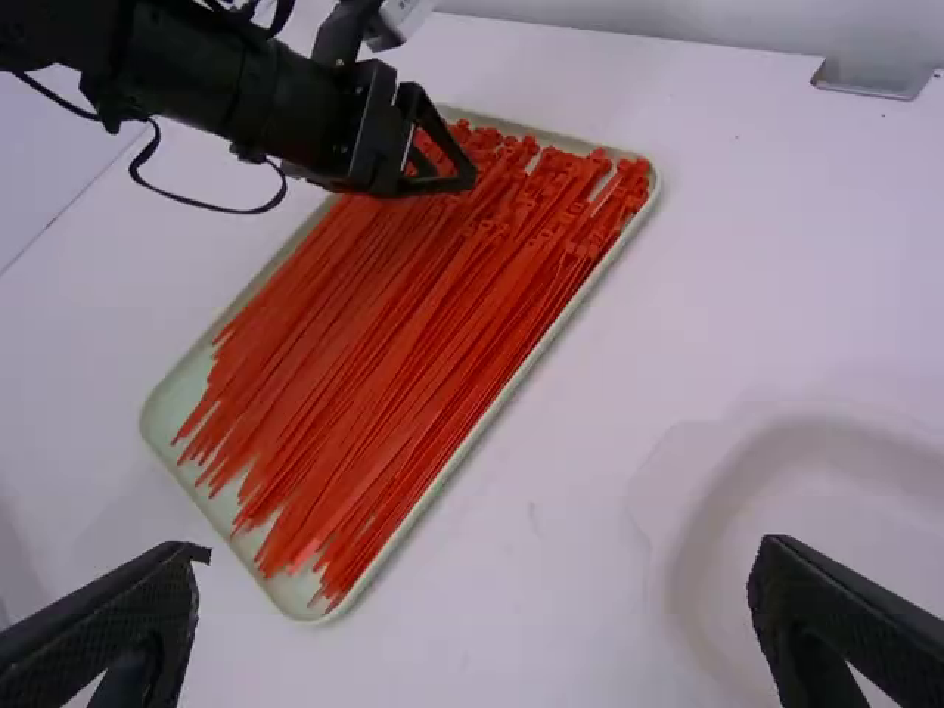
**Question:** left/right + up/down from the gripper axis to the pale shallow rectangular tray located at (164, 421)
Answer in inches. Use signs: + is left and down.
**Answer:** [9.7, 6.6]

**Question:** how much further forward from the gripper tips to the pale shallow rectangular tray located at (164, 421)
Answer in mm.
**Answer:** 316

